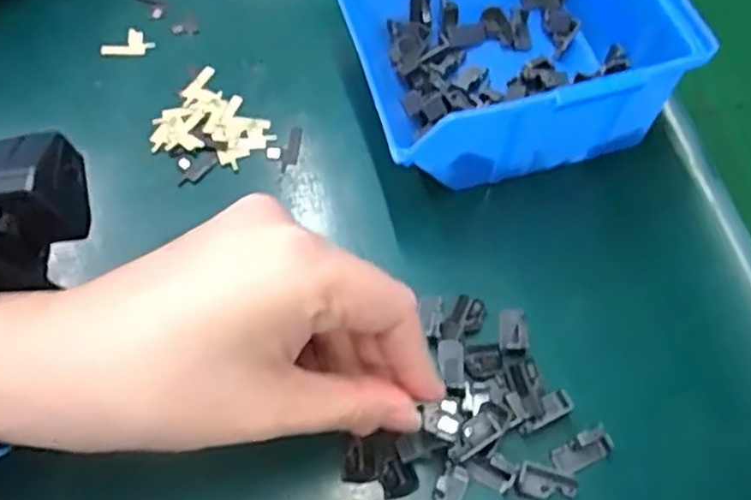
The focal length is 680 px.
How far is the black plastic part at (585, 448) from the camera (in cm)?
25.9
